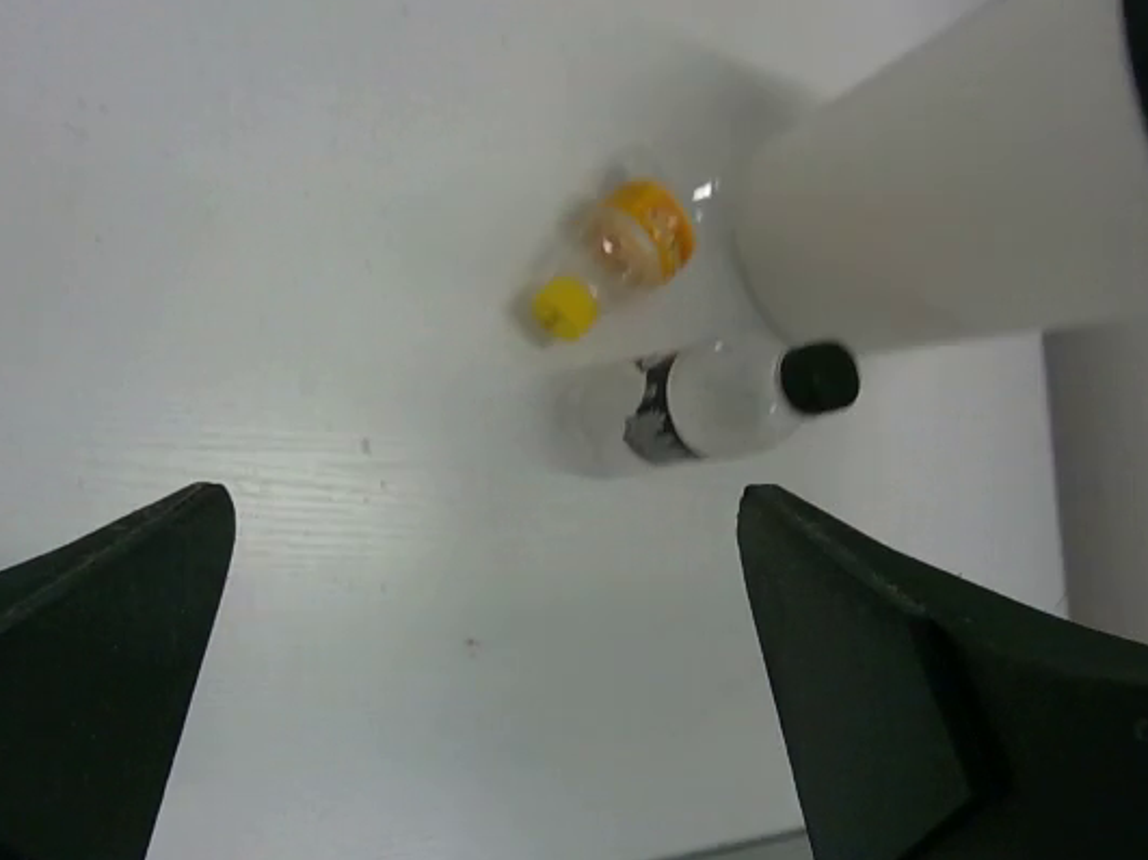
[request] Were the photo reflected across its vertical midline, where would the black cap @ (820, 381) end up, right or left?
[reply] left
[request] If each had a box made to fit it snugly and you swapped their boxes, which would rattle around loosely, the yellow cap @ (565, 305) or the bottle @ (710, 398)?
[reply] the yellow cap
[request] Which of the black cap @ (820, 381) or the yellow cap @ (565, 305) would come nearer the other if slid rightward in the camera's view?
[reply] the yellow cap
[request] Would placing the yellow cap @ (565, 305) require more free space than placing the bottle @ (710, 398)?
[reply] no
